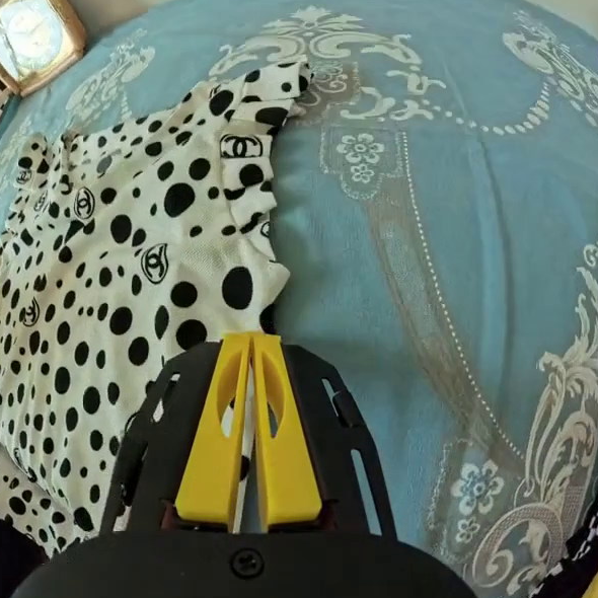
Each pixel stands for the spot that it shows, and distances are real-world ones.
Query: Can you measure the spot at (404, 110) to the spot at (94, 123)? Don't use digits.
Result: fifty-nine centimetres
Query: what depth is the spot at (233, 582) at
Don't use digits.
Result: three centimetres
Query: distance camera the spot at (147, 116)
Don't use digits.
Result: thirty-nine centimetres
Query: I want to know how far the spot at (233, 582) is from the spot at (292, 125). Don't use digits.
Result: forty-one centimetres
